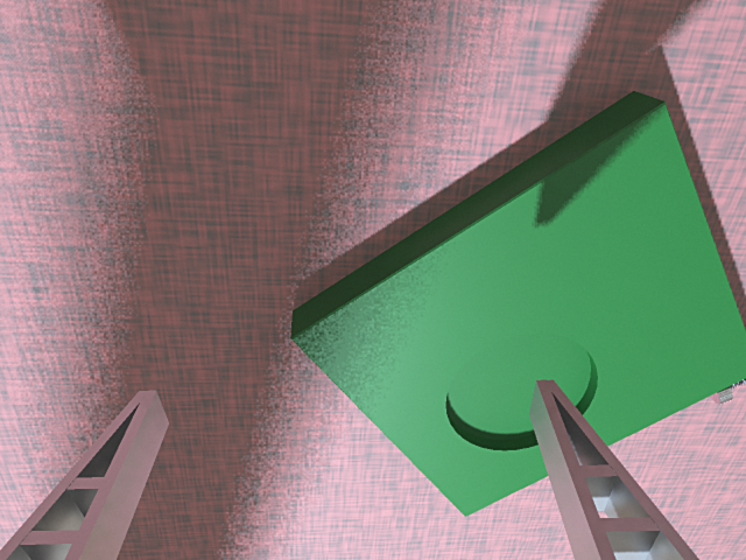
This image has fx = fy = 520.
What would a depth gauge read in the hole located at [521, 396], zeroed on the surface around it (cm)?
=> 0.5
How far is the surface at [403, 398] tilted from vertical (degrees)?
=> 90
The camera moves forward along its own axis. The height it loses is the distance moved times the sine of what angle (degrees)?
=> 60
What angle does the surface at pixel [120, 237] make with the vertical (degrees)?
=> 90
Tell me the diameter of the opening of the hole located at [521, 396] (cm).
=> 5.4
